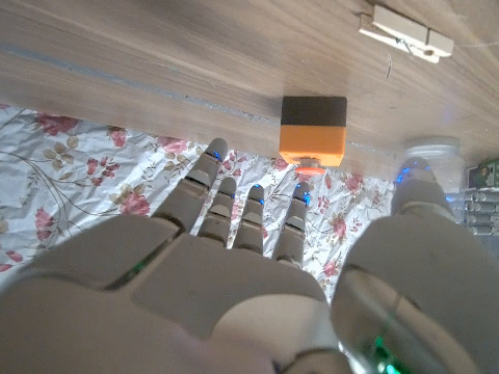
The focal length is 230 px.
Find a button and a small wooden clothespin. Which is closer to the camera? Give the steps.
Button: pixel (312, 129), depth: about 26.7 cm
Small wooden clothespin: pixel (405, 34), depth: about 15.8 cm
Depths: 15.8 < 26.7
Answer: small wooden clothespin
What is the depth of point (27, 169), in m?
0.43
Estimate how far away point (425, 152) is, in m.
0.38
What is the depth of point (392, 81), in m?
0.22
